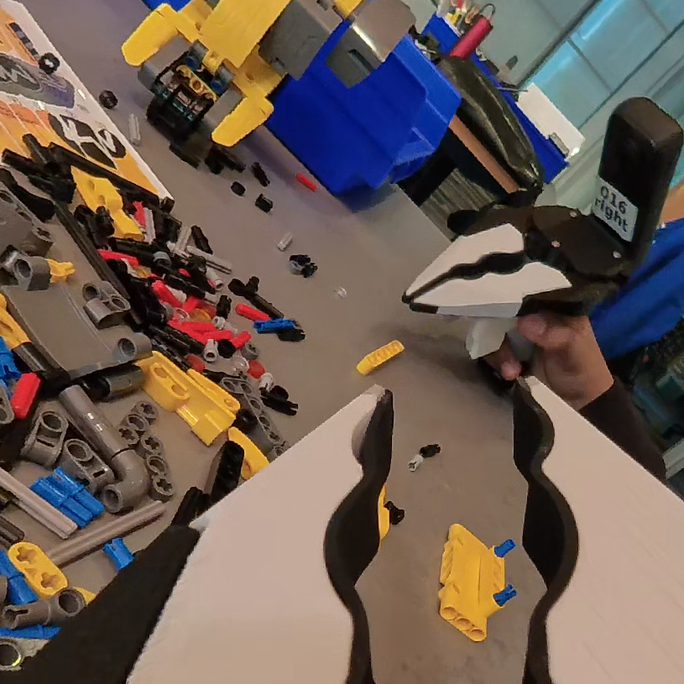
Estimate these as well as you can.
Q1. What distance is there between pixel x=230, y=634 and pixel x=455, y=635, in centimetres? Answer in a sentence.
A1. distance from pixel x=230, y=634 to pixel x=455, y=635 is roughly 20 cm

Q2. I'd like the distance from the camera to pixel x=230, y=634. I need it in centimetres. Answer in a sentence.
A2. From the lens, pixel x=230, y=634 is about 8 cm away.

Q3. Which object has the greater depth, pixel x=608, y=182 or pixel x=455, y=635? Answer in a sentence.
A3. Of pixel x=608, y=182 and pixel x=455, y=635, the more remote from the camera is pixel x=608, y=182.

Q4. What's the range from the camera to pixel x=304, y=95, in centimetres? Answer in a sentence.
A4. Pixel x=304, y=95 appears at a camera distance of 53 cm.

Q5. i need the depth for pixel x=346, y=336
I need it in centimetres. Answer in a sentence.
A5. From the lens, pixel x=346, y=336 is about 38 cm away.

Q6. How far is pixel x=608, y=182 from pixel x=614, y=434, in centimetres? Answer in a sentence.
A6. A string stretched from pixel x=608, y=182 to pixel x=614, y=434 would measure 18 cm.

Q7. how far away is pixel x=346, y=336 from pixel x=304, y=95
I need it in centimetres. Answer in a sentence.
A7. The segment joining pixel x=304, y=95 and pixel x=346, y=336 has a length of 22 cm.

